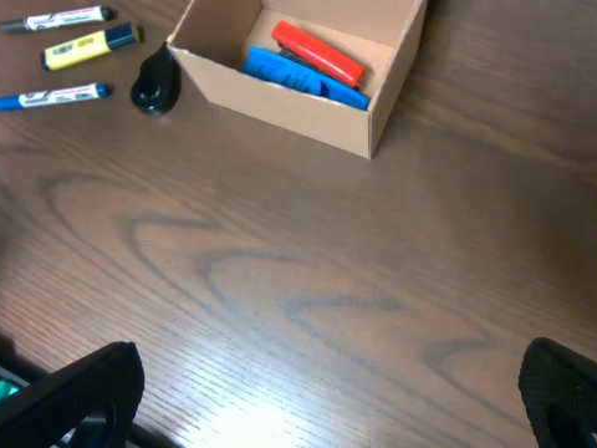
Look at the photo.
In the gripper's forward direction, the gap from the tips to the blue package measures 37.0 cm.
The lateral offset of the red marker from the gripper fingertips is 0.8 cm to the left.
To point right at the blue package, the image-frame shift for the gripper is up.
The gap between the jaw tips and the box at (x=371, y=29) is about 40.9 cm.
The axial distance from the jaws to the red marker is 35.9 cm.
